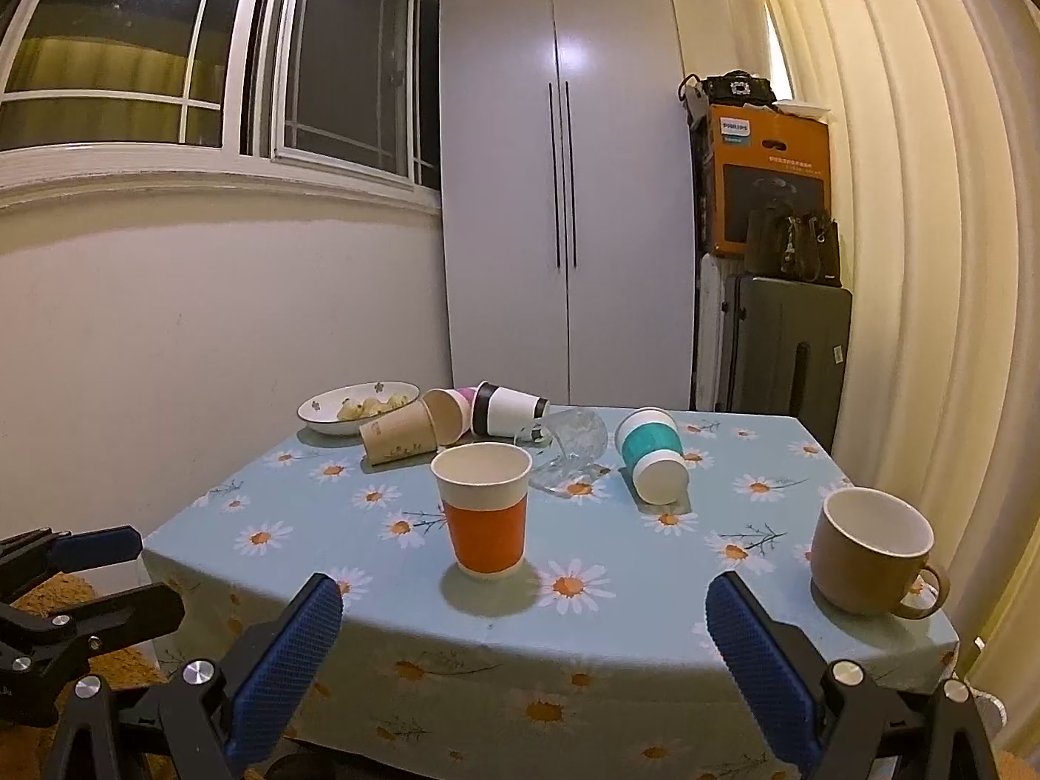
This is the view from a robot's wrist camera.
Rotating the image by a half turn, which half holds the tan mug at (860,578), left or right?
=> Left.
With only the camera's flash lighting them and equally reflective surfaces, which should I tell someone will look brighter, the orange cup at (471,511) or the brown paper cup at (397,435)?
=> The orange cup.
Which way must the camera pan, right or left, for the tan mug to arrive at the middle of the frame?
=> Right.
